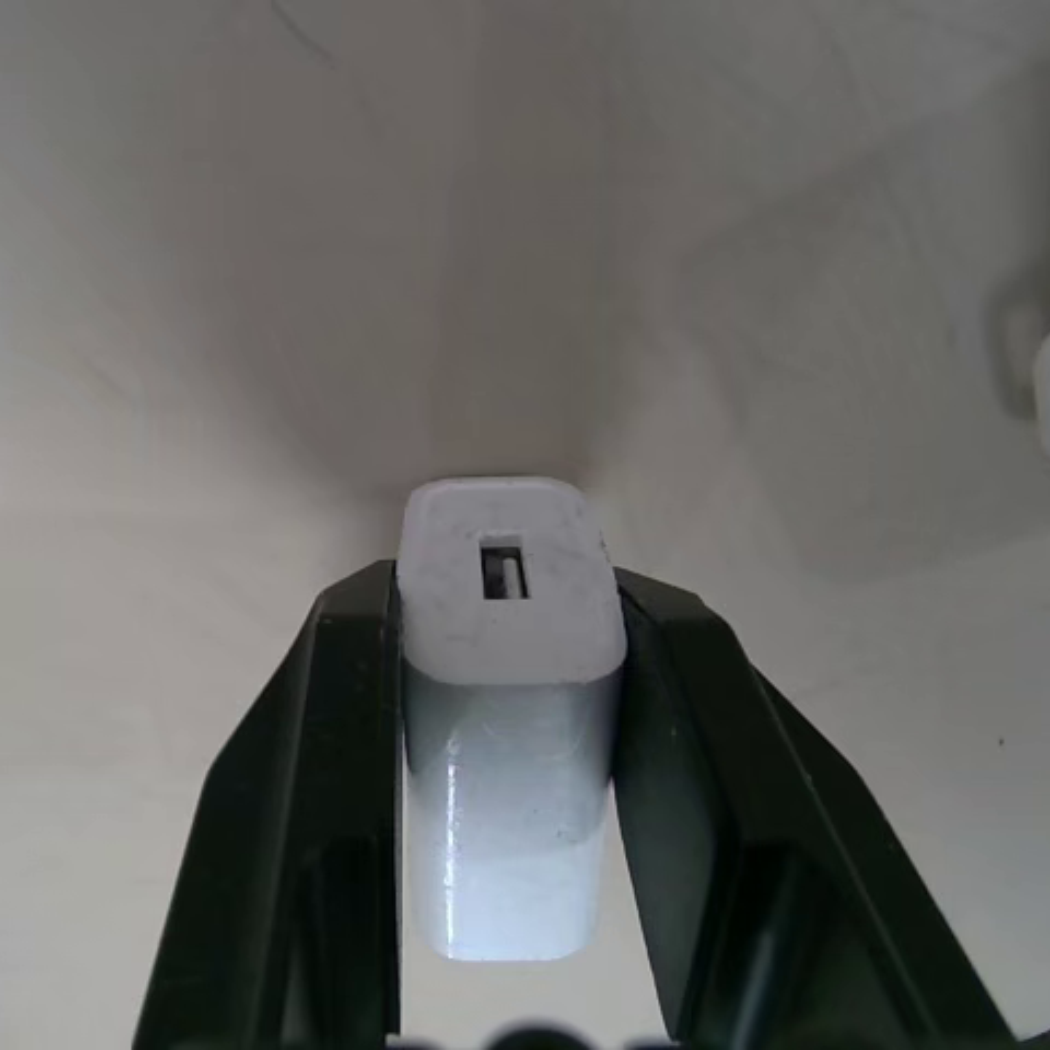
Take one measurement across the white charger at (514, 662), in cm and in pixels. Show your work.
True size ≈ 5.7 cm
Endpoints: (507, 478), (526, 961)
Size in pixels = √((526 - 507)² + (961 - 478)²) = 483 px
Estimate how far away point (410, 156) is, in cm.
8.6
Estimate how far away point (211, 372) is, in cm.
9.8
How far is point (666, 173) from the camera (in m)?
0.09
